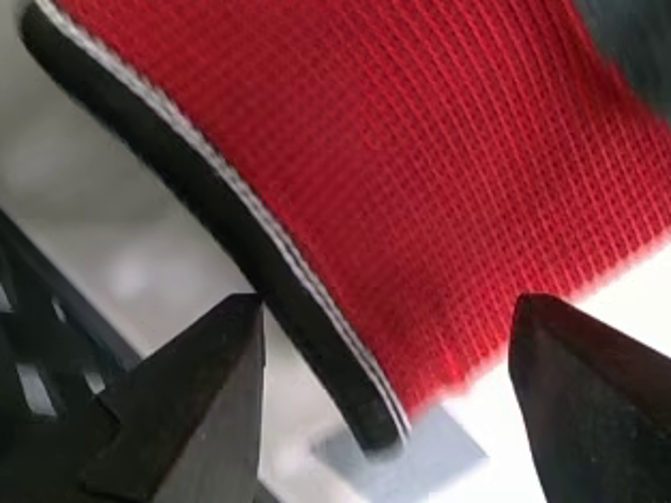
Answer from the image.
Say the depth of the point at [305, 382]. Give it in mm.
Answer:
138 mm
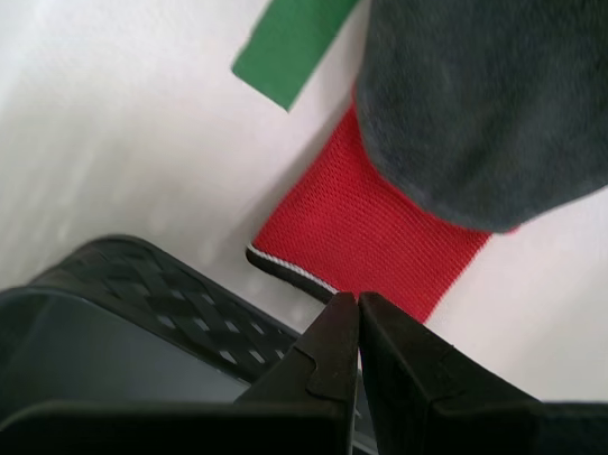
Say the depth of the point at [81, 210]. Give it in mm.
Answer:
173 mm
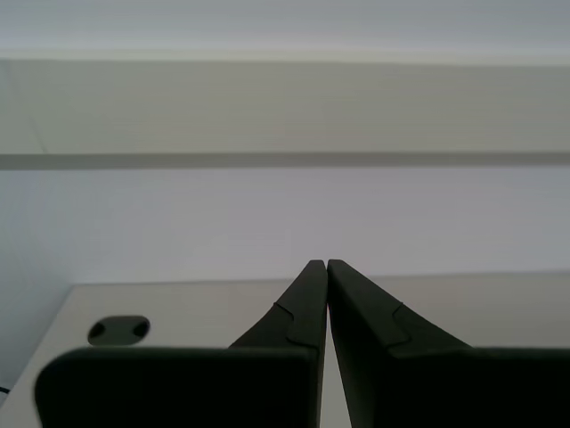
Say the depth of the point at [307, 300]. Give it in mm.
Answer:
75 mm
